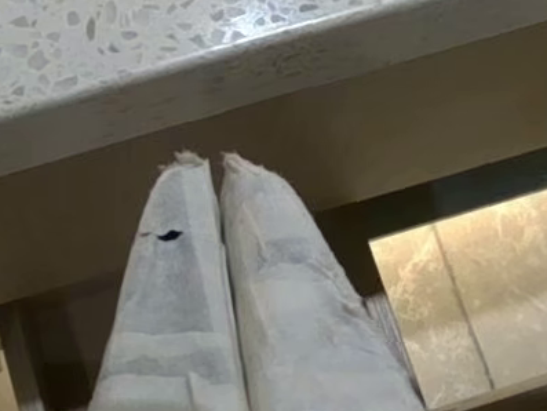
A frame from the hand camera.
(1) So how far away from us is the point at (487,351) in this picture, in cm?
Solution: 82.2 cm
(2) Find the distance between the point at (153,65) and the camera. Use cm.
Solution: 21.3 cm
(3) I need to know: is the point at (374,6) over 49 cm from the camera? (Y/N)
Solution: N
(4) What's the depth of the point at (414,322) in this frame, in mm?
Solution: 824 mm
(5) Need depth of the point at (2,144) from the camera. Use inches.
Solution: 8.5 in
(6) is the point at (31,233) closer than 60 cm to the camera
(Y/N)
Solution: Y
